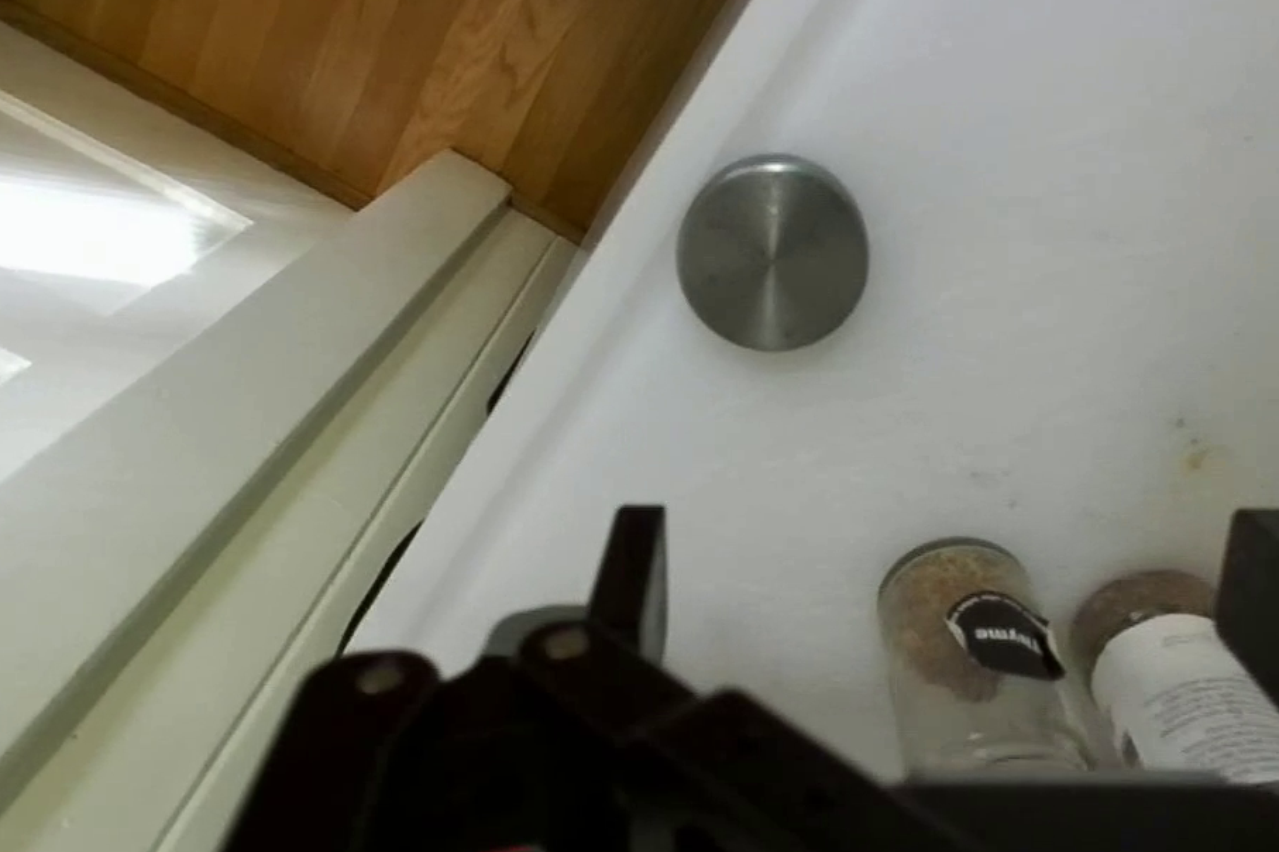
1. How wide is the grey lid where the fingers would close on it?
4.3 centimetres
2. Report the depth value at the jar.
21.2 centimetres
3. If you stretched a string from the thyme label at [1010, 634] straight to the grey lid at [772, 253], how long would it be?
10.3 centimetres
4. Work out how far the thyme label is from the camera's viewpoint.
23.9 centimetres
